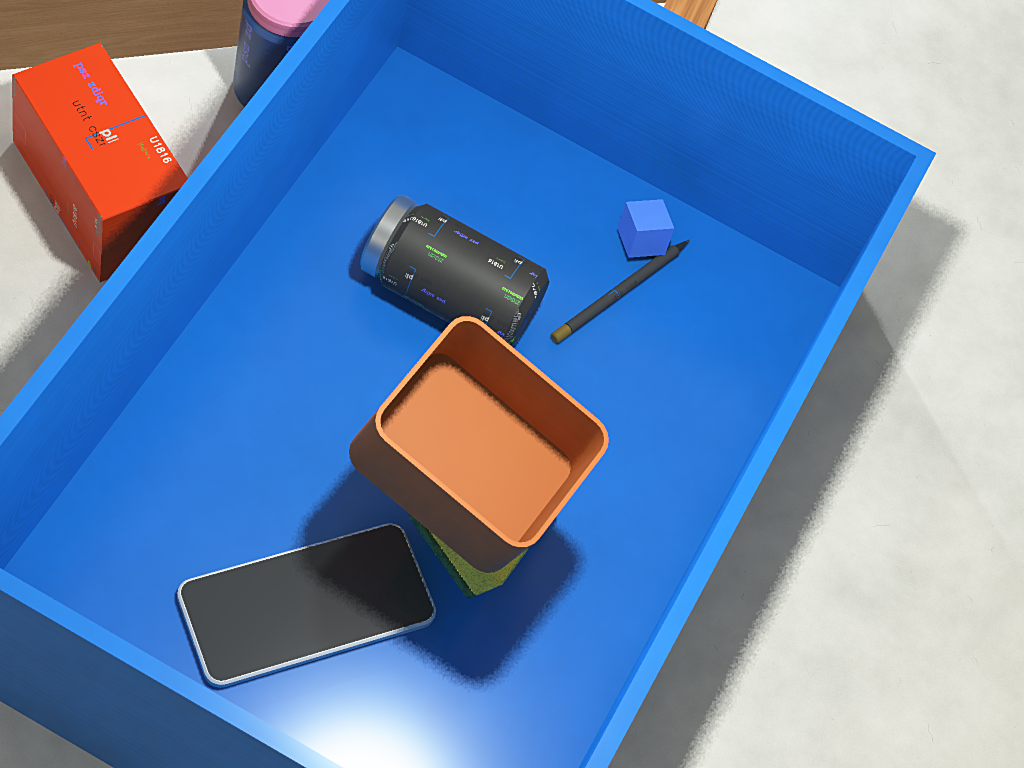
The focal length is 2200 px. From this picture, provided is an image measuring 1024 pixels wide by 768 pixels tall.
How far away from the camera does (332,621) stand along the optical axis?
4.635ft

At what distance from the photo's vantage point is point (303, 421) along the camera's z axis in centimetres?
149.0

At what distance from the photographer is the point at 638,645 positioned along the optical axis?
1453 millimetres

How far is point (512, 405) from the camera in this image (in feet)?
4.599

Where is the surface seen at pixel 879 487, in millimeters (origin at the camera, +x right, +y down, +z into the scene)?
(259, 73, 1553)

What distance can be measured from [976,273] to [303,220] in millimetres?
509

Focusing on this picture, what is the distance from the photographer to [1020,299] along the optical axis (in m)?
1.658

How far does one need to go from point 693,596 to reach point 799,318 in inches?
14.82

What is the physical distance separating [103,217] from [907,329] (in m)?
0.591

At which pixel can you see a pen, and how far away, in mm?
(616, 293), 1579 mm

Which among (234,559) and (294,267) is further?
(294,267)

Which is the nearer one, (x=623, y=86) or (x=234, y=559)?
(x=234, y=559)

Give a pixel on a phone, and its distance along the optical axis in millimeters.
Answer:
(305, 604), 1415 millimeters

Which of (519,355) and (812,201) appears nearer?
(519,355)

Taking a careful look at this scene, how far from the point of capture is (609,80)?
5.177 ft

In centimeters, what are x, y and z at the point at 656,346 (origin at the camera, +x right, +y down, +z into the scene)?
(10.3, -2.7, 157.3)

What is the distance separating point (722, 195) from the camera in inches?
63.55

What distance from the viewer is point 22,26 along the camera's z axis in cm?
263.0

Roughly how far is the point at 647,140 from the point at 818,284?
16.6cm
